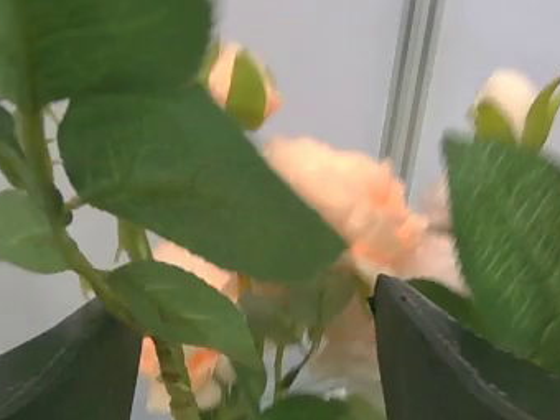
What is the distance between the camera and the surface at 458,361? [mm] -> 95
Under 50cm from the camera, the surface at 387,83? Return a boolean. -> false
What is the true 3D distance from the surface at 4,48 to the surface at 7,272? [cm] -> 52.8
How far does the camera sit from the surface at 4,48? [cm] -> 8.1
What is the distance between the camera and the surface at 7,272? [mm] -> 561
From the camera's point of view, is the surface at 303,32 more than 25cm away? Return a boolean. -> true
